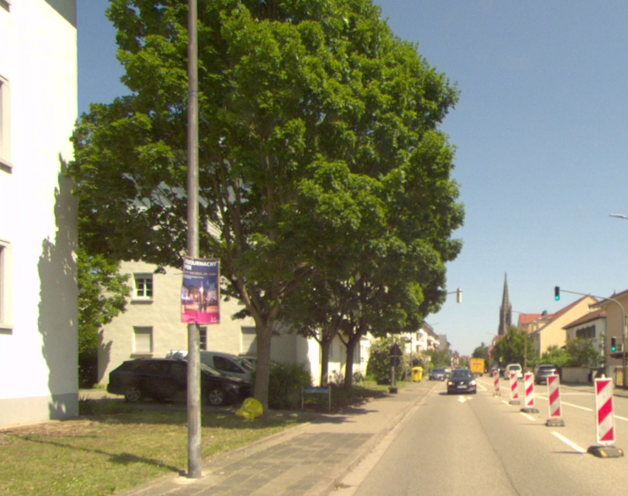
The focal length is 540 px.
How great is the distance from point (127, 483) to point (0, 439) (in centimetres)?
447

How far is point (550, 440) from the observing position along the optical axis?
33.3ft

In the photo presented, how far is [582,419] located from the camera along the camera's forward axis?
1378cm

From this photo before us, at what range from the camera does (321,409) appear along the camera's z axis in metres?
18.4

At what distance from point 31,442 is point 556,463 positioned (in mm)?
9037

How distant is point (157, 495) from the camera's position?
6.72 meters

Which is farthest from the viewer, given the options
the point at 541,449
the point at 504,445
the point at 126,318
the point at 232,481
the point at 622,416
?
the point at 126,318

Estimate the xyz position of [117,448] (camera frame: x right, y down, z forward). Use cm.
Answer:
(-324, 345, 972)

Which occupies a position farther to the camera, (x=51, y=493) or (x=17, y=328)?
(x=17, y=328)

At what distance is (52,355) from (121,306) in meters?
20.1

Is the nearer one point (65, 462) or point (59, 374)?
point (65, 462)

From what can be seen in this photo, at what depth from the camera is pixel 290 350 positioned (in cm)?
3046

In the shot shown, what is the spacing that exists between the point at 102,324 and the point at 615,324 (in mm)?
35981

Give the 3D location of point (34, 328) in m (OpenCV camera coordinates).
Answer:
(-5.31, 1.76, 12.23)

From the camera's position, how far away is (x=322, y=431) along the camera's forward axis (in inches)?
506

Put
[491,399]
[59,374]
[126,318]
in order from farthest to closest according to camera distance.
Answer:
[126,318] → [491,399] → [59,374]

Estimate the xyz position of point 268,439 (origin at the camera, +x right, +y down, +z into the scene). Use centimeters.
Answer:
(-88, 390, 1101)

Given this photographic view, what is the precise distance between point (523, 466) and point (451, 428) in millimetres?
5521

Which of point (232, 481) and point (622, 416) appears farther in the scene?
point (622, 416)

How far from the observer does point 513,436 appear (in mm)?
10972

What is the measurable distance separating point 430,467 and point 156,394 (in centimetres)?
1203

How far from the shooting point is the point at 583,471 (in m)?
7.06

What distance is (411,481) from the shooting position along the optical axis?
23.6 feet
